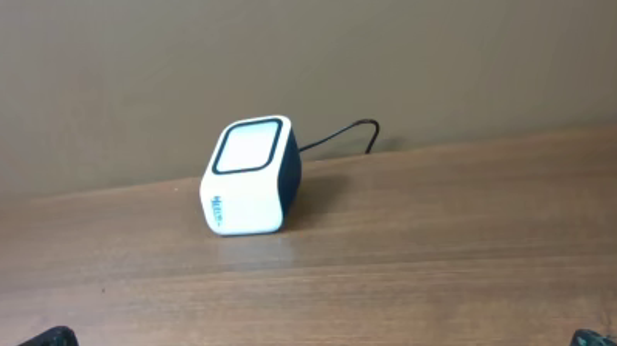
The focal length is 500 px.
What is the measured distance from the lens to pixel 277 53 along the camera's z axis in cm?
62.9

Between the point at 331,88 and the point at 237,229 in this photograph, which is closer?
the point at 237,229

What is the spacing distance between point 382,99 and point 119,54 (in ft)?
1.175

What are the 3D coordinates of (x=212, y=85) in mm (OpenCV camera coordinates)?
(-127, -116, 670)

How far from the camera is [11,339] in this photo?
0.472m

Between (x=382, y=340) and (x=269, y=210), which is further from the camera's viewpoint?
(x=269, y=210)

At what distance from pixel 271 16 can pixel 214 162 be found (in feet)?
0.649

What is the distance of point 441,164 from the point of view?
572 mm

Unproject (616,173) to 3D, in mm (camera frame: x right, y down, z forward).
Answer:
(291, 1, 463)

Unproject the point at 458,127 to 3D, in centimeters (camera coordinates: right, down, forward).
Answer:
(18.6, -5.6, 61.5)

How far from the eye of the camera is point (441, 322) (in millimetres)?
355

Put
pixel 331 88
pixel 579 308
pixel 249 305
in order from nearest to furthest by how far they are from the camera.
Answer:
pixel 579 308 < pixel 249 305 < pixel 331 88

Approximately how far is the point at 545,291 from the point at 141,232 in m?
0.449

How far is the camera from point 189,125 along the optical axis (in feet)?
2.317

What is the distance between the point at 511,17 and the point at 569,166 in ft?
0.581

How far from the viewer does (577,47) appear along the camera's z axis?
54.4 cm

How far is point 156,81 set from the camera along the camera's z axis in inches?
27.02

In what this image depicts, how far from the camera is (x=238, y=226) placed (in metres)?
0.533

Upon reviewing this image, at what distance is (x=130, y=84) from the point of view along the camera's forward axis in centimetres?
69.7

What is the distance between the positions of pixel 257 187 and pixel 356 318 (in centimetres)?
18.2

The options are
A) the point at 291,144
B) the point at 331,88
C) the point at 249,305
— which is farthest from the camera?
the point at 331,88

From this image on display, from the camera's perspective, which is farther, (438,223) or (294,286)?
(438,223)

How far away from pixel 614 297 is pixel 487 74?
316 millimetres
